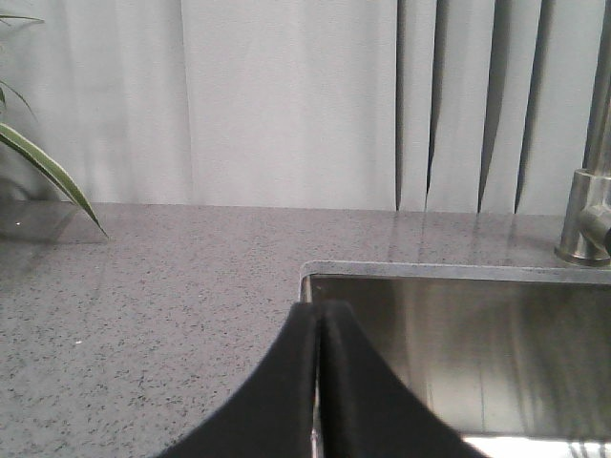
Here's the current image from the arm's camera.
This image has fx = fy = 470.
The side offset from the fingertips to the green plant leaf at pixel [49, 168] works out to 231 millimetres left.
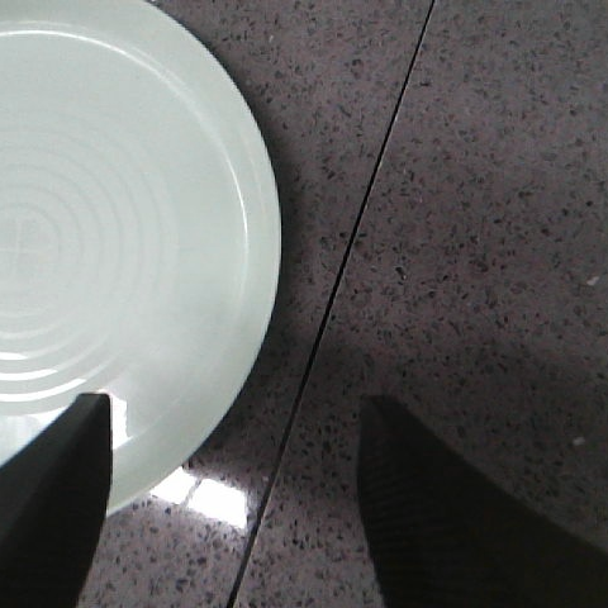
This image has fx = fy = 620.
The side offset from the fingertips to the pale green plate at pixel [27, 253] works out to 76 millimetres left.
